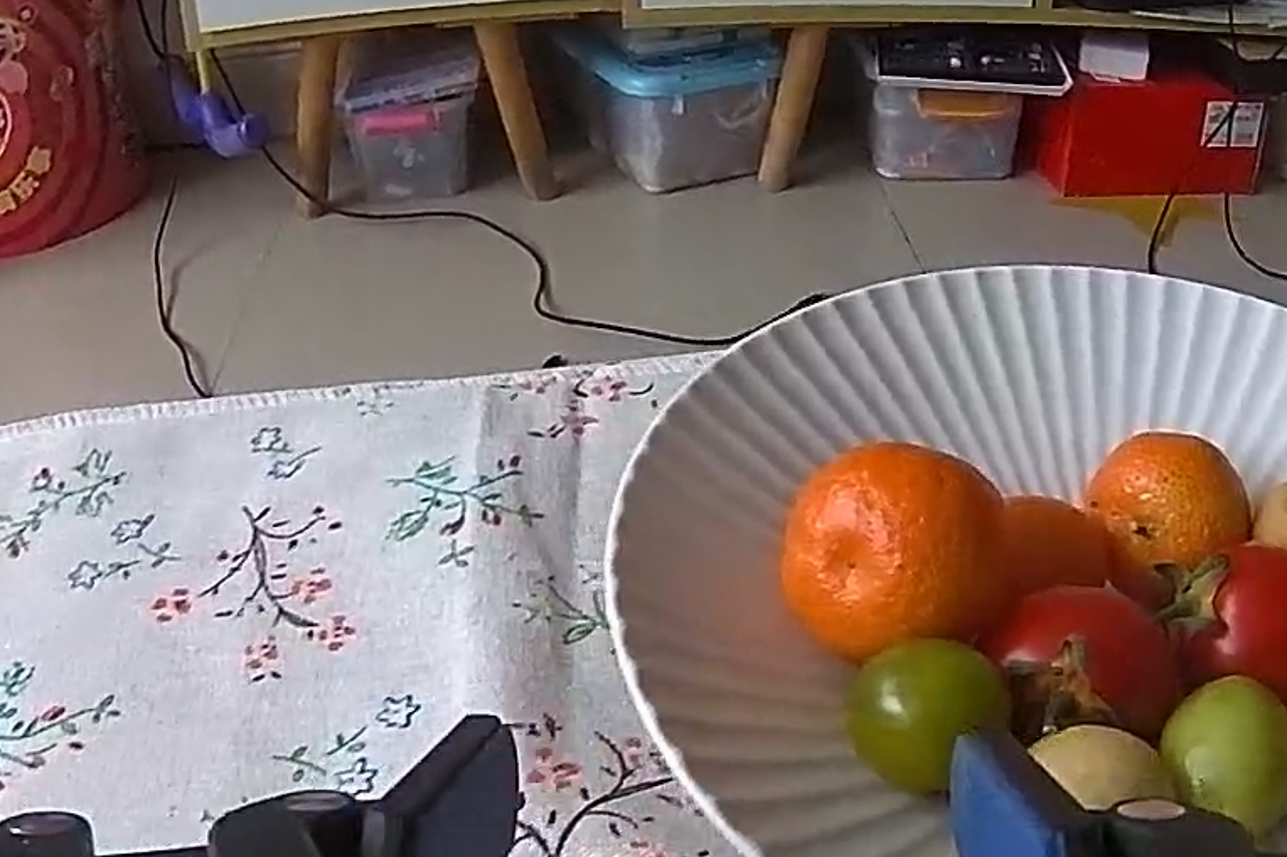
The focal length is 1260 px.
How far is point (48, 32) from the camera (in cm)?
99.2
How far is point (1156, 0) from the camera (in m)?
1.048
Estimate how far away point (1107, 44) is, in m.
1.109
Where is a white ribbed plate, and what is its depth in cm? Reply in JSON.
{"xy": [1019, 367], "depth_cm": 29.3}
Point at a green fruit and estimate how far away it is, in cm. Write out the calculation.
Location: (917, 694)
Edges: (868, 765), (976, 652)
Size in the image = sqrt((976 - 868)^2 + (765 - 652)^2) = 156 px
Physical size: about 2.5 cm
Distance = focal length * physical size / size in the image = 1260 * 2.5 / 156 = 20.2 cm
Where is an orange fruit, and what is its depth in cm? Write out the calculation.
Location: (898, 534)
Edges: (779, 572), (1003, 523)
Size in the image = sqrt((1003 - 779)^2 + (572 - 523)^2) = 229 px
Physical size: about 4.0 cm
Distance = focal length * physical size / size in the image = 1260 * 4.0 / 229 = 22.0 cm
